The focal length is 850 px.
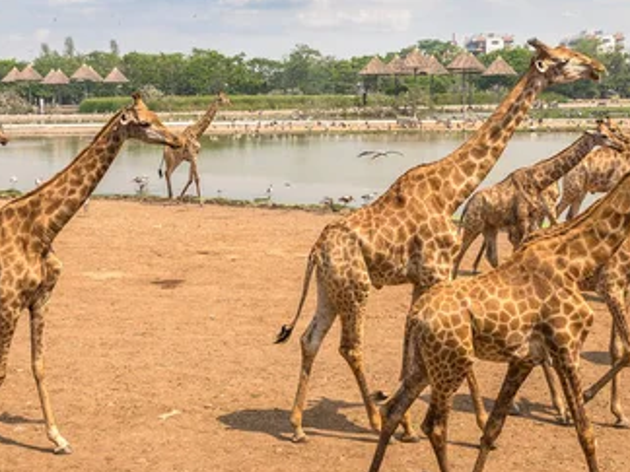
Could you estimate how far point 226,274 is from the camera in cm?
1590

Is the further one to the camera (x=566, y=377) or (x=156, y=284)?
(x=156, y=284)

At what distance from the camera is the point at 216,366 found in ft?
34.7

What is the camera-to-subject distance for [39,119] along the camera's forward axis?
71107 millimetres

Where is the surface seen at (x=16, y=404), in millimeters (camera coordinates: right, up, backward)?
(-3243, -1836, -9145)

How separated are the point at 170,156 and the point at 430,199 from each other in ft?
62.7

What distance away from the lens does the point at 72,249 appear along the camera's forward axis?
718 inches

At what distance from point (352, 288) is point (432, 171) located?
1.42m

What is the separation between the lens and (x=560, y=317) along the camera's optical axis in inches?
246

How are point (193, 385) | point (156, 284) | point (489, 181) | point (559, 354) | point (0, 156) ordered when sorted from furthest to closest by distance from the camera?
point (0, 156) > point (489, 181) > point (156, 284) > point (193, 385) > point (559, 354)

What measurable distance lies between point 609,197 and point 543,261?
73cm

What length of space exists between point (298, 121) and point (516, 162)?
2818 cm

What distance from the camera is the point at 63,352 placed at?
36.0 ft

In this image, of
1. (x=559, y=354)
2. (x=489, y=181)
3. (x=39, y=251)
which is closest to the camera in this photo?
(x=559, y=354)

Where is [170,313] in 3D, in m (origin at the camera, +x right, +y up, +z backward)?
(-2.24, -1.20, -13.08)

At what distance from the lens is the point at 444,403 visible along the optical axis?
6361 millimetres

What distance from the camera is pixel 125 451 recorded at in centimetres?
796

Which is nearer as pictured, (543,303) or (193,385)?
(543,303)

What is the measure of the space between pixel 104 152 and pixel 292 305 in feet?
20.1

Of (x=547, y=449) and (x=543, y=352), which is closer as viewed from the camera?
(x=543, y=352)

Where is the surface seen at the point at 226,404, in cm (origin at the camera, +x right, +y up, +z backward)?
(-97, -184, -924)

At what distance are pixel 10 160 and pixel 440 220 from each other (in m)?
43.2

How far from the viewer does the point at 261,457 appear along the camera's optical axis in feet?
25.8
